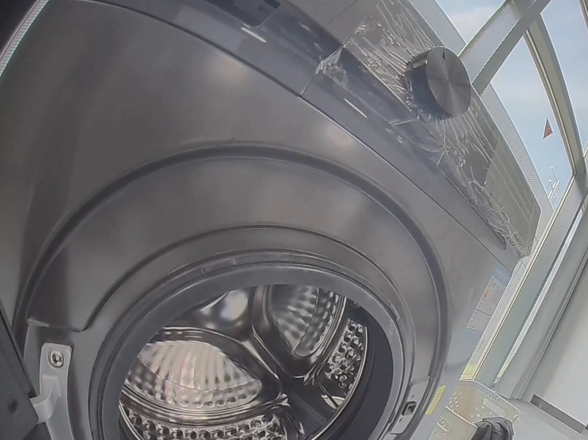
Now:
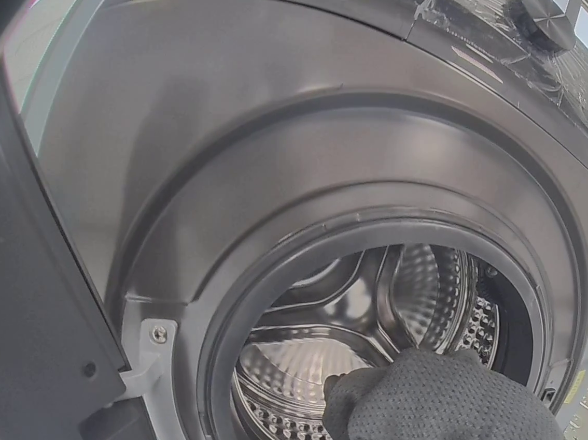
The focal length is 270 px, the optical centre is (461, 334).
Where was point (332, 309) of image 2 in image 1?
[207, 311]
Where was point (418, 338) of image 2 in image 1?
[295, 342]
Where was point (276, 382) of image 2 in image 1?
[147, 383]
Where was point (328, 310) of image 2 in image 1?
[204, 312]
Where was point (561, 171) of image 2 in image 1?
[430, 222]
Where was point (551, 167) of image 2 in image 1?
[421, 219]
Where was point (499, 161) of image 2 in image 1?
[372, 212]
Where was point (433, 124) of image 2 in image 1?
[313, 177]
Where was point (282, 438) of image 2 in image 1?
out of view
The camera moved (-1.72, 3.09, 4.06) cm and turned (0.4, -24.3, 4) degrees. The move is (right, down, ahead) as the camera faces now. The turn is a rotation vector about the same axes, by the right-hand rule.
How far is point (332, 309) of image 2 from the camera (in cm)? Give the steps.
Same point in image 1: (207, 311)
Lens distortion: too large to triangulate
Depth ≈ 43.3 cm
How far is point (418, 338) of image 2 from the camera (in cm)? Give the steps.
Same point in image 1: (295, 342)
Lens distortion: too large to triangulate
Depth ≈ 55.9 cm
